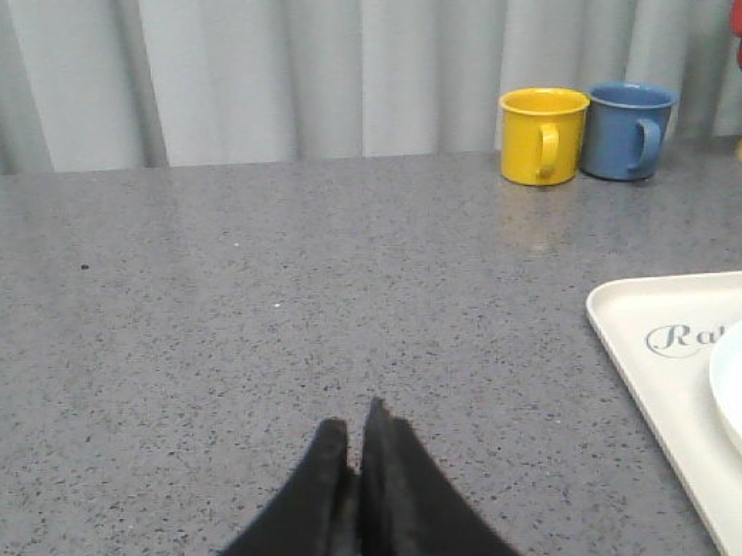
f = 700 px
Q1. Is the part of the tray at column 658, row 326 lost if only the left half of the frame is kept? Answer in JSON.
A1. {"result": "yes"}

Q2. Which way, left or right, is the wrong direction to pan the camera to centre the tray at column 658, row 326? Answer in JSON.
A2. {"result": "left"}

